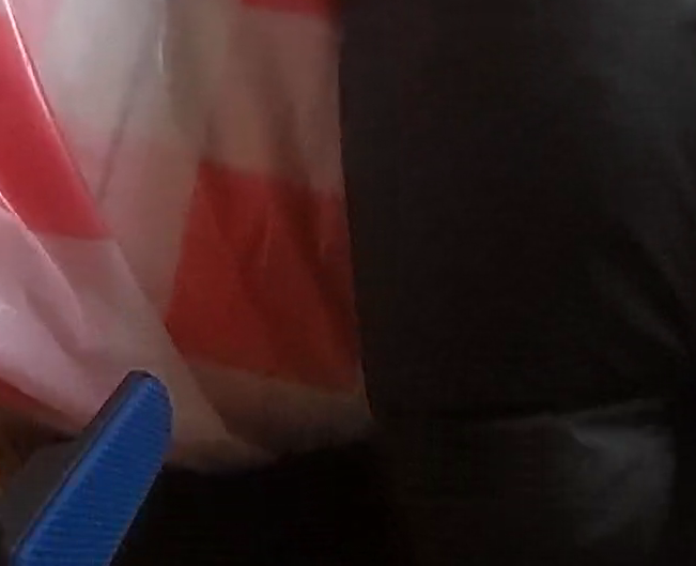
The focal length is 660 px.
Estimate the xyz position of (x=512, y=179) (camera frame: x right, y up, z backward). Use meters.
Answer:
(0.027, 0.017, -0.106)

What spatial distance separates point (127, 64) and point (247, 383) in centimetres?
9.4

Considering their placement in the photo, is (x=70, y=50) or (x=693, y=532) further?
(x=70, y=50)

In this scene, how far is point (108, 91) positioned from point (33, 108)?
0.022 m

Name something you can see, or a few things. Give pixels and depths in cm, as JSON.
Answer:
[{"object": "black puffer jacket", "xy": [631, 77], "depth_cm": 9.9}]

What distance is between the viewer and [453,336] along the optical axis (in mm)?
112

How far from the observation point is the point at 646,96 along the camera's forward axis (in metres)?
0.098

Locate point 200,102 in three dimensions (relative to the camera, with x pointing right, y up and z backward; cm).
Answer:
(-4.3, 5.0, -17.9)

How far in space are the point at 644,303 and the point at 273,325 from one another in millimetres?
105

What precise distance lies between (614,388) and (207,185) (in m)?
0.118

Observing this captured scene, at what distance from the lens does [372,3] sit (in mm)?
140

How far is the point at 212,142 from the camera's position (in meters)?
0.178

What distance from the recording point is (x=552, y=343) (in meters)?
0.102

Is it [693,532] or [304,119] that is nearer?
[693,532]

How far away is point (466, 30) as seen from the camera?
113 millimetres

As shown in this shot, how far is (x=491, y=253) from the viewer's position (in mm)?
108

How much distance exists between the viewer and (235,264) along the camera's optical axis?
0.175m

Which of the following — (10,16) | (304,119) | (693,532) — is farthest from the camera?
(304,119)
